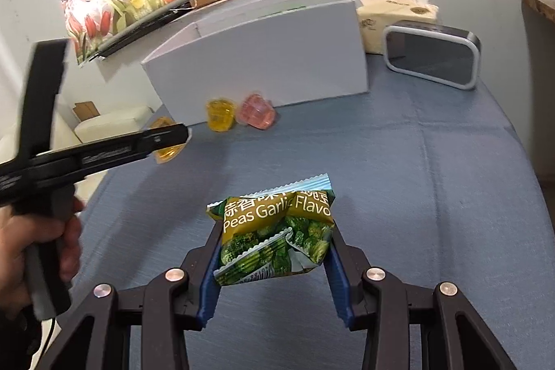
grip width for the green pea snack bag ... 47 mm
the green pea snack bag observed depth ... 102 mm
the white box @ (298,53) depth from viewpoint ... 270 mm
